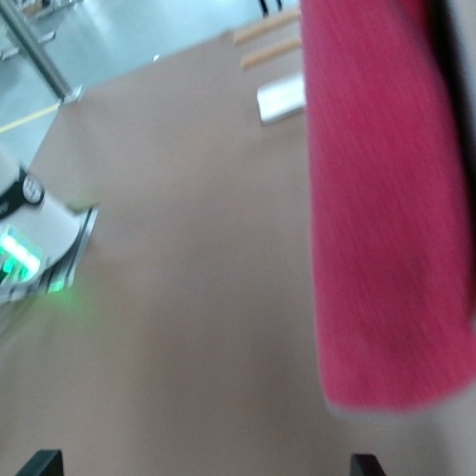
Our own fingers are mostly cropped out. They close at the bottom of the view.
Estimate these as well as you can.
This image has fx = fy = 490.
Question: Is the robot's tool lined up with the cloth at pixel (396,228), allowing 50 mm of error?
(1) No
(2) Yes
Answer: 1

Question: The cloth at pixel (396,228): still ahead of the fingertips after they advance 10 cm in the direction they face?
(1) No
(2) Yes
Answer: 1

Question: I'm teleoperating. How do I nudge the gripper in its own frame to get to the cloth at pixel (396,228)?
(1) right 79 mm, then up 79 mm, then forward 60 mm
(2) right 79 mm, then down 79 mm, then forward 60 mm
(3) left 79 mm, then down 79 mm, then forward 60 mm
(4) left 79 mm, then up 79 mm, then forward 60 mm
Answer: 1

